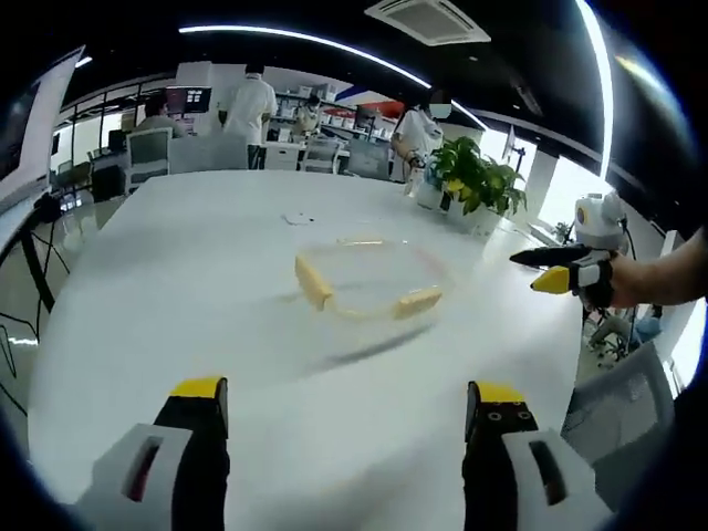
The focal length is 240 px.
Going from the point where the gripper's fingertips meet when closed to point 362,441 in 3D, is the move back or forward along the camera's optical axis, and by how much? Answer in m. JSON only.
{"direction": "forward", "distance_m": 0.030}

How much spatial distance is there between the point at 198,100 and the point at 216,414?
11.902 ft

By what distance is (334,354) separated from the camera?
0.228m

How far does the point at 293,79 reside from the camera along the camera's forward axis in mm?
4113

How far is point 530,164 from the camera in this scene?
3.624 m

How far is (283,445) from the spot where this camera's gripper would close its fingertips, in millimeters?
95

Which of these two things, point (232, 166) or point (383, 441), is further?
point (232, 166)

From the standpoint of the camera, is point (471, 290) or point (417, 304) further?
point (471, 290)

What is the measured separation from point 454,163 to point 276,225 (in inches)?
24.48

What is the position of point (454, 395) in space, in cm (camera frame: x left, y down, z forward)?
(-10.9, 12.9, 20.7)

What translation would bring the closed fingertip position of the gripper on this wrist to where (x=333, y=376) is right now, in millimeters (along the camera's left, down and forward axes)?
(14, 46, 80)

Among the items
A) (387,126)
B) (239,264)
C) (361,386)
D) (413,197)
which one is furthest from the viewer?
(387,126)

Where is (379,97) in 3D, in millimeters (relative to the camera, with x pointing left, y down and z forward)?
(-732, -4454, 4713)

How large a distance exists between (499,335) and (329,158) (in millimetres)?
3376

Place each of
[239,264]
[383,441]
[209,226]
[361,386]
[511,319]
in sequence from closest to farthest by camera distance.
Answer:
1. [383,441]
2. [361,386]
3. [239,264]
4. [511,319]
5. [209,226]

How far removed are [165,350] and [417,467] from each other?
0.254 m

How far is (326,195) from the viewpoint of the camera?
0.721m

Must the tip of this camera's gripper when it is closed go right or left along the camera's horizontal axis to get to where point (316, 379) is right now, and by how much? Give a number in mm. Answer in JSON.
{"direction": "left", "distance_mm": 29}

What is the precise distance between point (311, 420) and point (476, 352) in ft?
0.740

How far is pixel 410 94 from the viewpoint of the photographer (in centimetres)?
440.7

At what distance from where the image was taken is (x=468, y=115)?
13.615 ft

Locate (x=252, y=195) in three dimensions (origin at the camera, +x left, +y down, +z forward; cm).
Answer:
(27.3, -21.6, 58.7)

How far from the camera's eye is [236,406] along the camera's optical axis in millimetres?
153

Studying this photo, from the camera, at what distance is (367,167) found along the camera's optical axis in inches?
101.68

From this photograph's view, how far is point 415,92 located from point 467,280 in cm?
603.4

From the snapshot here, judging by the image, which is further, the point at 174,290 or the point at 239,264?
the point at 239,264

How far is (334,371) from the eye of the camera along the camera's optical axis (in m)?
0.210
